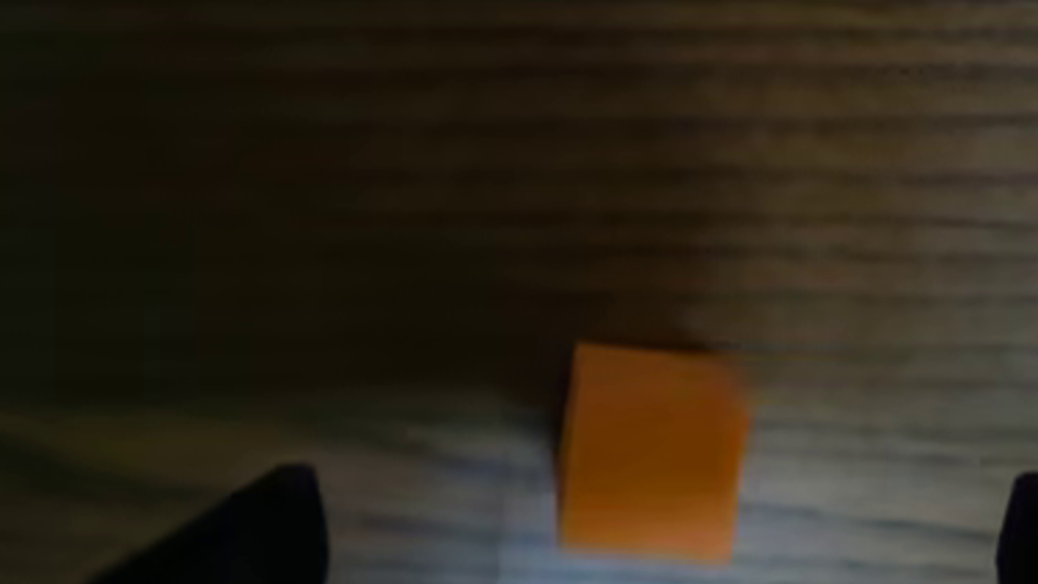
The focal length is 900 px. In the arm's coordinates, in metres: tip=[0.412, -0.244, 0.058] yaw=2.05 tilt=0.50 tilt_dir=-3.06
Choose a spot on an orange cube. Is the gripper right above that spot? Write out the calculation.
Orange cube: at (651, 450)
Spot straight below the gripper: (617, 436)
Offset right in the image ≈ 0.005 m
Offset up in the image ≈ -0.003 m
Image right, in the arm's axes = (cos(yaw), sin(yaw)) = (cos(2.05), sin(2.05)) = (-0.461, 0.887)
Image up, in the arm's axes = (-sin(yaw), cos(yaw)) = (-0.887, -0.461)
Move = offset right * image right + offset up * image up = 0.005 * (-0.461, 0.887) + (-0.003) * (-0.887, -0.461) = (0.000, 0.006) m
New position = tip + move = (0.412, -0.244) + (0.000, 0.006) = (0.412, -0.238) m
Length of the move = sqrt(0.000^2 + 0.006^2) = 0.006 m
Lined up (within 0.02 m)? 0.006 < 0.02, so yes
